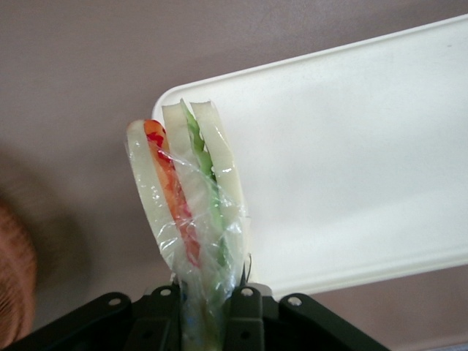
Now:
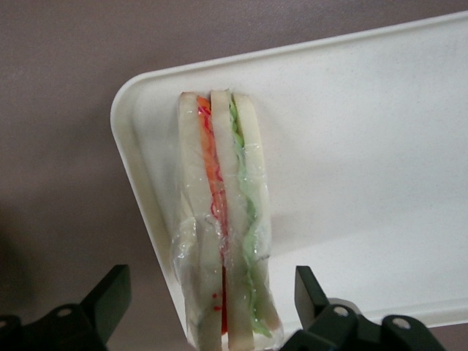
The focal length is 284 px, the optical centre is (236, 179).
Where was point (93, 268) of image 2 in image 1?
[136, 237]
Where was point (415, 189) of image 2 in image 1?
[378, 162]
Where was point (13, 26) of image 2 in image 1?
[88, 61]
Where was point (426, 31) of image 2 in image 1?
[370, 47]
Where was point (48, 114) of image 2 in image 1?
[107, 119]
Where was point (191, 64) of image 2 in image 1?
[208, 79]
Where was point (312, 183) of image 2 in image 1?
[300, 161]
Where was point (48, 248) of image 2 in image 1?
[103, 222]
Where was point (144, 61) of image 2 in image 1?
[174, 78]
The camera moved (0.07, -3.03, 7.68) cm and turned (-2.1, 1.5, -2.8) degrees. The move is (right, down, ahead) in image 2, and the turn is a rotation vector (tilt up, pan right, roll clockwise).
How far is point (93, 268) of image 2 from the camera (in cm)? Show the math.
Match in image 1: (136, 237)
Lens distortion: small
Without the rotation = (136, 237) rotated by (2.1, -1.5, 2.8) degrees = (126, 222)
Parallax in y = 222 - 268 = -46 px
Pixels from centre = 222 - 179 = 43 px
Depth = (focal length × move down - pixels from centre × move ahead) / parallax = (284 × (-3.03) - 43 × 7.68) / (-46) = (-860.52 - 330.24) / (-46) = -1190.76 / (-46) = 25.9 cm
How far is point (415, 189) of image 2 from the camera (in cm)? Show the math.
Match in image 1: (378, 162)
Lens distortion: small
Without the rotation = (378, 162) rotated by (2.1, -1.5, 2.8) degrees = (370, 159)
Parallax in x = 370 - 415 = -45 px
Pixels from centre = 370 - 236 = 134 px
Depth = (focal length × move right - pixels from centre × move ahead) / parallax = (284 × 0.07 - 134 × 7.68) / (-45) = (19.88 - 1029.12) / (-45) = -1009.24 / (-45) = 22.4 cm
